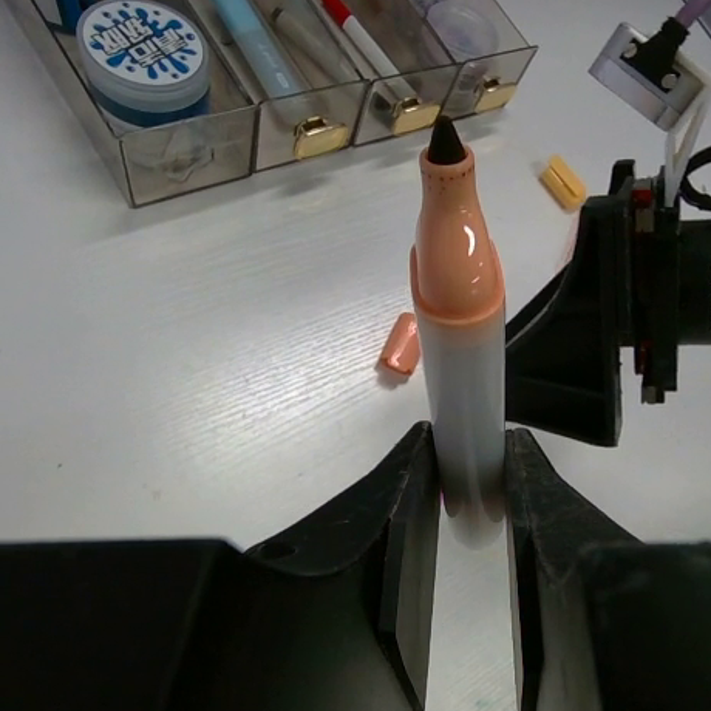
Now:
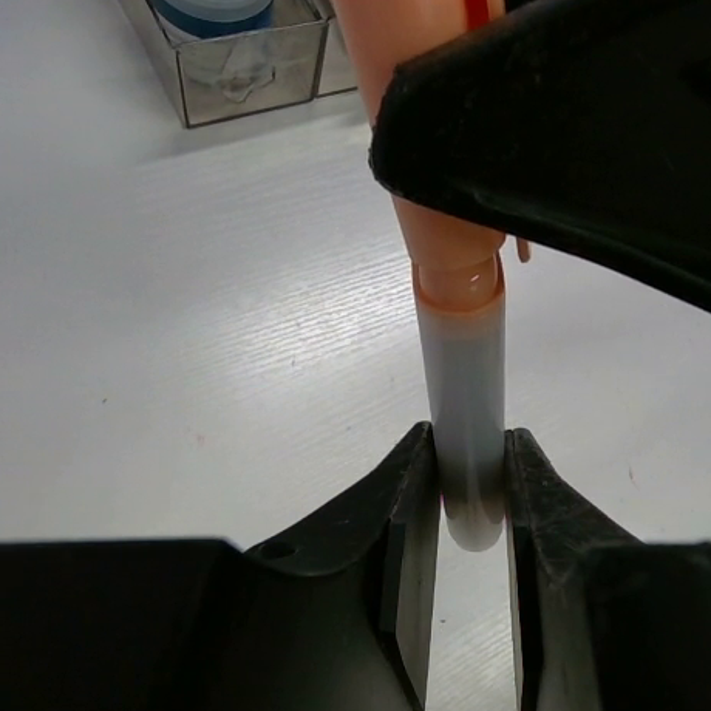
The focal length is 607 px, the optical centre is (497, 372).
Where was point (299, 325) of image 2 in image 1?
[247, 381]
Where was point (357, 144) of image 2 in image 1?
[298, 211]
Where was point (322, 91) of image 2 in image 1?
[259, 167]
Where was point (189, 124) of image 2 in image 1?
[135, 204]
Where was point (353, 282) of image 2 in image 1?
[298, 337]
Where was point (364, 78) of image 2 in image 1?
moved
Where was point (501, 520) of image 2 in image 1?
on the gripper
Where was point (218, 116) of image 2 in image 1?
[162, 195]
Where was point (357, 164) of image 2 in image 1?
[298, 229]
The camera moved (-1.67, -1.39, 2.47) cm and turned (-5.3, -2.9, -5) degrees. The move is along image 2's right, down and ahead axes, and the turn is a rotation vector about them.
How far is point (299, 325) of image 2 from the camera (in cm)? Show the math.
In image 1: (247, 381)
Lens distortion: small
Without the rotation = (247, 381) rotated by (5.3, 2.9, 5) degrees = (284, 305)
Parallax in y = 305 − 325 = -20 px
Pixels from centre = 305 − 372 = -67 px
Depth = (focal length × move down − pixels from centre × move ahead) ÷ parallax = (607 × (-1.39) − (-67) × 2.47) ÷ (-20) = (-843.73 − (-165.49)) ÷ (-20) = -678.24 ÷ (-20) = 33.9 cm
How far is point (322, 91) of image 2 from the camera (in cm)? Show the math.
In image 1: (259, 167)
Lens distortion: small
Without the rotation = (259, 167) rotated by (5.3, 2.9, 5) degrees = (307, 87)
Parallax in x = 307 − 322 = -15 px
Pixels from centre = 307 − 497 = -190 px
Depth = (focal length × move right − pixels from centre × move ahead) ÷ parallax = (607 × (-1.67) − (-190) × 2.47) ÷ (-15) = (-1013.69 − (-469.3)) ÷ (-15) = -544.39 ÷ (-15) = 36.3 cm
